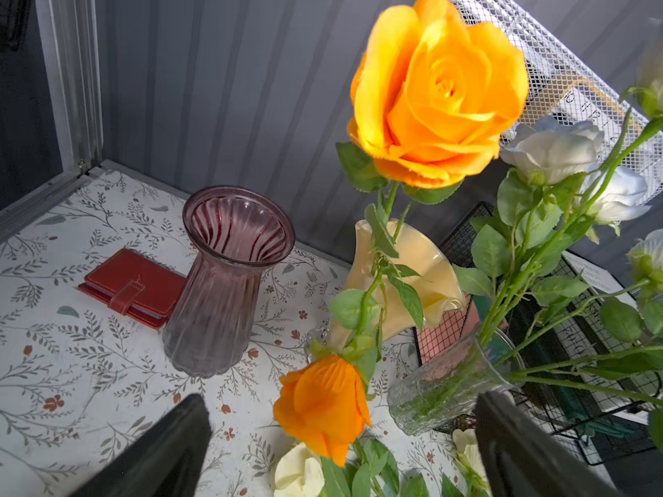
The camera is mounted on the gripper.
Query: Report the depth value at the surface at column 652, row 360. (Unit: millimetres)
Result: 267mm
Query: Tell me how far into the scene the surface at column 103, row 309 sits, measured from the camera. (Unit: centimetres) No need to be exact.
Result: 36cm
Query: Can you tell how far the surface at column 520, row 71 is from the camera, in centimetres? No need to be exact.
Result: 12cm
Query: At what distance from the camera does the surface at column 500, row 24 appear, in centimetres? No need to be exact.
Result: 33cm
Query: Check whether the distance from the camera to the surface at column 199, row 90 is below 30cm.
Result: no
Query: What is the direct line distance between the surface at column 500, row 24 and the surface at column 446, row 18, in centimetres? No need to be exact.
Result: 32cm
